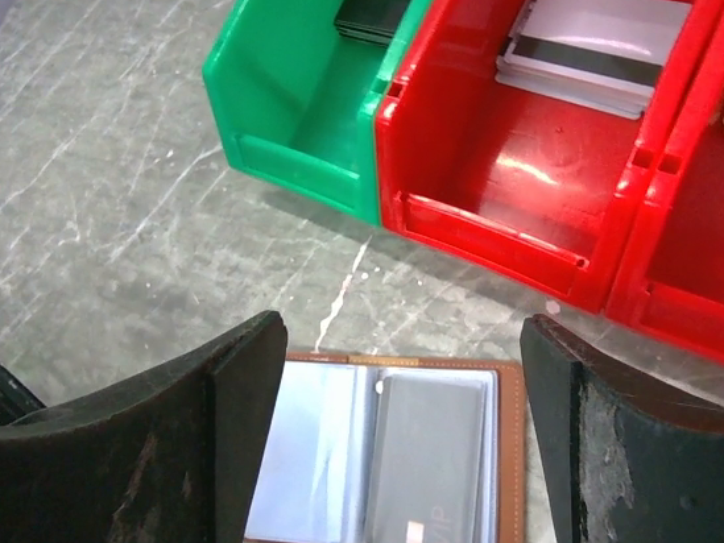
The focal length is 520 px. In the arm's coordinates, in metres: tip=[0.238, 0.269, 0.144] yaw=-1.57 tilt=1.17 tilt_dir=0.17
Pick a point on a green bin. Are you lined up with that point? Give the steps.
Green bin: at (297, 90)
Where the gripper would land if it went straight down: (513, 355)
Error right in the picture: about -0.132 m
Error up in the picture: about 0.175 m
Picture right, in the arm's axes = (cos(yaw), sin(yaw)) = (cos(-1.57), sin(-1.57)) = (0.001, -1.000)
Picture up, in the arm's axes = (-sin(yaw), cos(yaw)) = (1.000, 0.001)
Move = error right * picture right + error up * picture up = -0.132 * (0.001, -1.000) + 0.175 * (1.000, 0.001) = (0.175, 0.132) m
Goal = tip + move = (0.238, 0.269) + (0.175, 0.132) = (0.413, 0.401) m
Distance to move = sqrt(0.175^2 + 0.132^2) = 0.219 m
Lined up (within 0.02 m)? 0.219 >= 0.02, so no
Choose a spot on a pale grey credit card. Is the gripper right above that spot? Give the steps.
Pale grey credit card: at (429, 430)
Where the gripper would land if it went straight down: (513, 355)
Error right in the picture: about -0.043 m
Error up in the picture: about -0.038 m
Picture right, in the arm's axes = (cos(yaw), sin(yaw)) = (cos(-1.57), sin(-1.57)) = (0.001, -1.000)
Picture up, in the arm's axes = (-sin(yaw), cos(yaw)) = (1.000, 0.001)
Move = error right * picture right + error up * picture up = -0.043 * (0.001, -1.000) + (-0.038) * (1.000, 0.001) = (-0.038, 0.043) m
Goal = tip + move = (0.238, 0.269) + (-0.038, 0.043) = (0.200, 0.312) m
Distance to move = sqrt((-0.038)^2 + 0.043^2) = 0.057 m
Lined up (within 0.02 m)? 0.057 >= 0.02, so no
